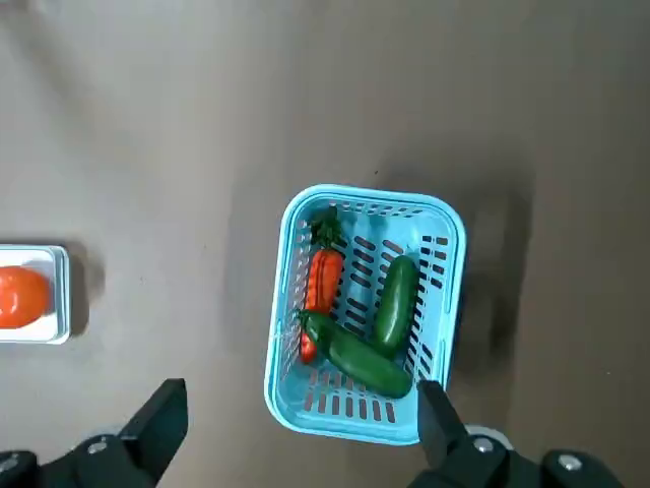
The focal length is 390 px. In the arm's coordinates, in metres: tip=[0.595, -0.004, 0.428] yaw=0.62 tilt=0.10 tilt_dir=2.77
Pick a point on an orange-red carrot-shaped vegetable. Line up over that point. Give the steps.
Orange-red carrot-shaped vegetable: pixel (323, 281)
Where the gripper would land: (336, 275)
Gap right in the picture ≈ -0.017 m
Gap up in the picture ≈ -0.006 m
Picture right, in the arm's axes = (cos(yaw), sin(yaw)) = (cos(0.62), sin(0.62)) = (0.814, 0.581)
Picture up, in the arm's axes = (-sin(yaw), cos(yaw)) = (-0.581, 0.814)
Move = gap right × picture right + gap up × picture up = -0.017 × (0.814, 0.581) + (-0.006) × (-0.581, 0.814) = (-0.010, -0.015) m
Goal = tip + move = (0.595, -0.004) + (-0.010, -0.015) = (0.585, -0.019) m
Distance to move = √((-0.010)² + (-0.015)²) = 0.018 m
Lined up to begin with (within 0.02 m)? 0.018 < 0.02, so yes
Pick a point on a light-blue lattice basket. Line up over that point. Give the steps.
Light-blue lattice basket: pixel (288, 337)
Where the gripper would land: (336, 275)
Gap right in the picture ≈ -0.057 m
Gap up in the picture ≈ -0.069 m
Picture right, in the arm's axes = (cos(yaw), sin(yaw)) = (cos(0.62), sin(0.62)) = (0.814, 0.581)
Picture up, in the arm's axes = (-sin(yaw), cos(yaw)) = (-0.581, 0.814)
Move = gap right × picture right + gap up × picture up = -0.057 × (0.814, 0.581) + (-0.069) × (-0.581, 0.814) = (-0.006, -0.089) m
Goal = tip + move = (0.595, -0.004) + (-0.006, -0.089) = (0.589, -0.093) m
Distance to move = √((-0.006)² + (-0.089)²) = 0.089 m
Lined up to begin with (within 0.02 m)? 0.089 ≥ 0.02, so no
